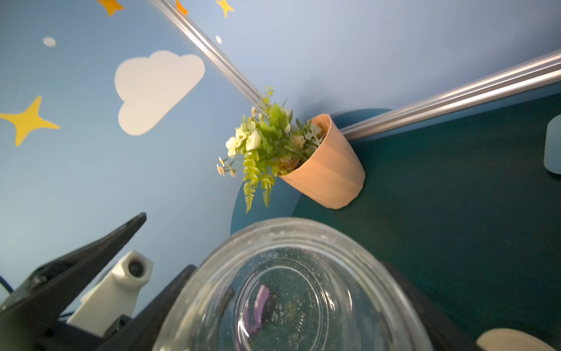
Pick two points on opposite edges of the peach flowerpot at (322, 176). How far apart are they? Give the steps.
Physical span ~ 16.3 cm
Opposite edges: (310, 197), (346, 139)
Span in the image = sqrt((346 - 310)**2 + (197 - 139)**2) = 68 px
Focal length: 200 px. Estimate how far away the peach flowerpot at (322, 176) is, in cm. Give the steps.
Distance = focal length * physical span / span in the image = 200 * 16.3 / 68 = 47.9 cm
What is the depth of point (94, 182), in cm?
47.8
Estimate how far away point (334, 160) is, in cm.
45.8
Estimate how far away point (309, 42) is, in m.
0.47
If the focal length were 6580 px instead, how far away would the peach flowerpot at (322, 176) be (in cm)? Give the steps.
Distance = focal length * physical span / span in the image = 6580 * 16.3 / 68 = 1577.3 cm
